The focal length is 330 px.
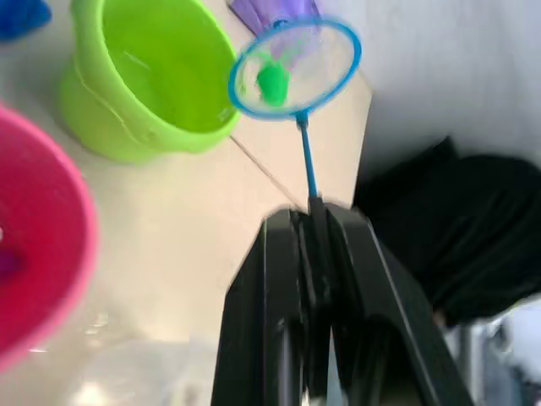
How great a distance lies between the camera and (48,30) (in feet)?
0.77

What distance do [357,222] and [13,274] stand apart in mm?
203

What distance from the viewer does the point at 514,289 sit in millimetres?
807

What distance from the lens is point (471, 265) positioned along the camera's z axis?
807mm

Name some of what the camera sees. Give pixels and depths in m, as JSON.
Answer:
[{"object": "green fish", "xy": [272, 82], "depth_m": 0.183}]

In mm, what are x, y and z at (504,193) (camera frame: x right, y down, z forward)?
(564, -17, 788)

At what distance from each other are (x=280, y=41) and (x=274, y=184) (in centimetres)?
24.0

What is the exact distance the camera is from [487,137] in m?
0.85

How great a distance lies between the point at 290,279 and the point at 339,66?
0.478ft

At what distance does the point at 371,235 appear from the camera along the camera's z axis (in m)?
0.07

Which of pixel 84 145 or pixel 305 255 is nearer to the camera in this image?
pixel 305 255

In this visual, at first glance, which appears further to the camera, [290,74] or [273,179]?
[273,179]

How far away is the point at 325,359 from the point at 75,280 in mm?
117

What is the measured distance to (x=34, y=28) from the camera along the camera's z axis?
0.23m

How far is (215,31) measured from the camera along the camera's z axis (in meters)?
0.25

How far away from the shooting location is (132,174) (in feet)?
0.86

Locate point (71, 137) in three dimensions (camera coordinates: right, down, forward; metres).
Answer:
(-0.139, -0.044, 0.230)

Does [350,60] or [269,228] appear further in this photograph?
[350,60]
